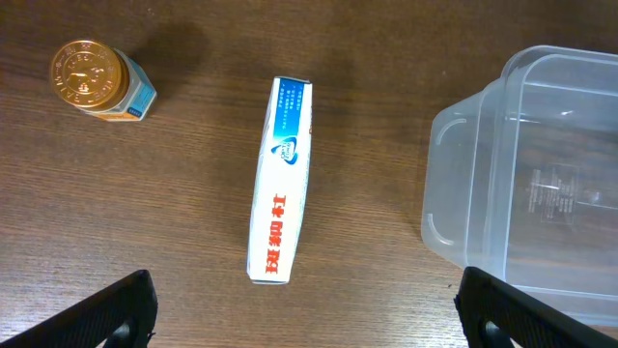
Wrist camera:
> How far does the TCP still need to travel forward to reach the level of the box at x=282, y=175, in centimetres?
The axial distance from the jaws to the box at x=282, y=175 is 10 cm.
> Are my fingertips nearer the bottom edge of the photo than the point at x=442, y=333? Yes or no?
No.
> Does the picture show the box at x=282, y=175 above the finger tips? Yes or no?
Yes.
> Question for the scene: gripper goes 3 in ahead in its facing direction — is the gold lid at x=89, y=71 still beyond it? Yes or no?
yes
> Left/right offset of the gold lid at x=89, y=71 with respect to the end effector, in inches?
The TCP must translate sideways to align with the gold lid at x=89, y=71, by 5 in to the left.
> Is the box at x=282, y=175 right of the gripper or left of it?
To bring the tool in line with the box at x=282, y=175, nudge it left.
